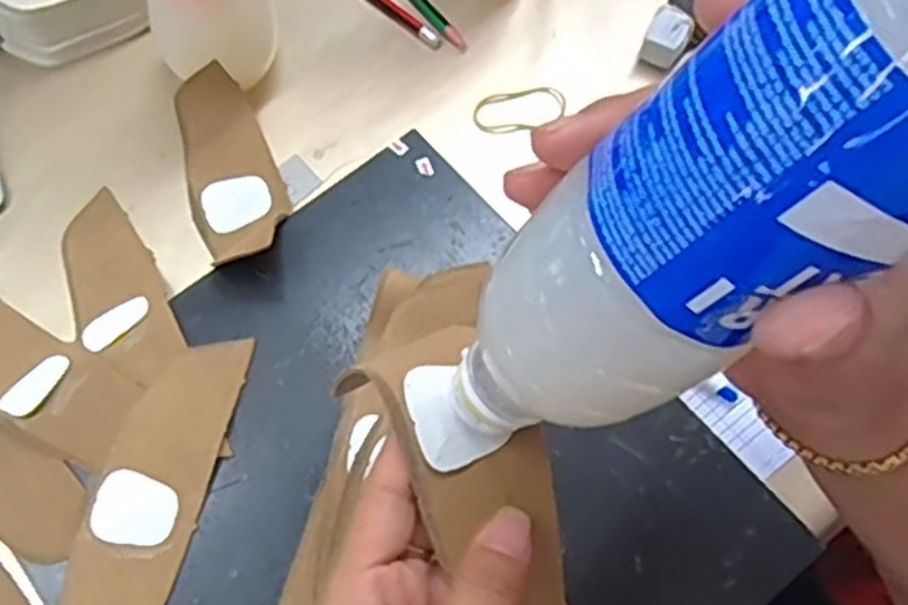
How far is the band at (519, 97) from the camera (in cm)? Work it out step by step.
Edge pixels: (471, 118), (567, 104)
True size ≈ 5.8 cm
Size in pixels = √((567 − 471)² + (118 − 104)²) = 97 px
Focal length ≈ 820 px
Distance from the camera = focal length × true size ÷ size in pixels = 820 × 5.8 ÷ 97 = 49.0 cm
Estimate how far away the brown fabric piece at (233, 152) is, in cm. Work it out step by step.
Edge pixels: (187, 79), (260, 252)
True size ≈ 10.9 cm
Size in pixels = √((260 − 187)² + (252 − 79)²) = 188 px
Distance from the camera = focal length × true size ÷ size in pixels = 820 × 10.9 ÷ 188 = 47.5 cm
